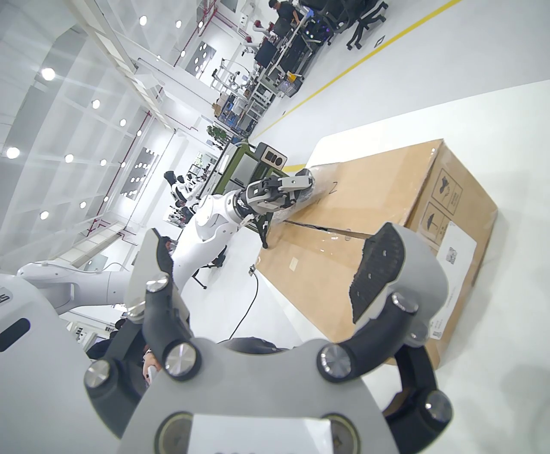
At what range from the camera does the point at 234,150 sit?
204.4 cm

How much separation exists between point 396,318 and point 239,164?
2140 millimetres

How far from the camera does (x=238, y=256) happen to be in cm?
288.5

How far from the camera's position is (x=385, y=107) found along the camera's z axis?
1668 mm

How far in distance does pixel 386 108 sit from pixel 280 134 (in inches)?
105.74

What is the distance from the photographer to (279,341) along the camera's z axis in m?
1.423

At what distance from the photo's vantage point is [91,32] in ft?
10.287

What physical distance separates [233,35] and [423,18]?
5.621 meters

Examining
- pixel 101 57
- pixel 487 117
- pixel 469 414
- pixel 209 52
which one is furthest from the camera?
pixel 209 52

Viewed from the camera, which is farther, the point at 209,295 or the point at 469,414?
the point at 209,295

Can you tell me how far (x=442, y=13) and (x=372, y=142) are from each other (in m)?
2.207

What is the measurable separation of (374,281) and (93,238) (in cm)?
737.5

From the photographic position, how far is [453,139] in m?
0.350

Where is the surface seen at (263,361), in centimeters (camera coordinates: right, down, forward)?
(-0.2, 4.2, 5.8)

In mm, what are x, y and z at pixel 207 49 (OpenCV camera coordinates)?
(-1753, -4769, 5583)

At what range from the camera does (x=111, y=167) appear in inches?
229.31

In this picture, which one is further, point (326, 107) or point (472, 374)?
point (326, 107)

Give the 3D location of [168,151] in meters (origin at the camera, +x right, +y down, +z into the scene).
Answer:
(-2.891, -1.900, 5.824)

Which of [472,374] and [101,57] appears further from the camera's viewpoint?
[101,57]

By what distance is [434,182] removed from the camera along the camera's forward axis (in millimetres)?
202

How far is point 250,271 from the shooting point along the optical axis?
2.324 metres

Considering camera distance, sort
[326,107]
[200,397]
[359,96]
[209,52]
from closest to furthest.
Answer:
[200,397] < [359,96] < [326,107] < [209,52]

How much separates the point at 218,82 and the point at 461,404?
686.7cm
